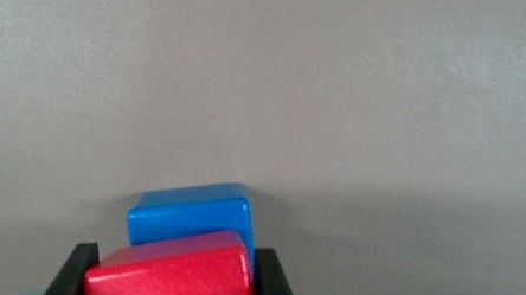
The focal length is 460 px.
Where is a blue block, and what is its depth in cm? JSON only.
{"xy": [177, 212], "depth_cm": 18.3}
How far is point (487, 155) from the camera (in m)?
0.230
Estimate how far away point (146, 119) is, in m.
0.230
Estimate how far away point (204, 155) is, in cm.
23.0
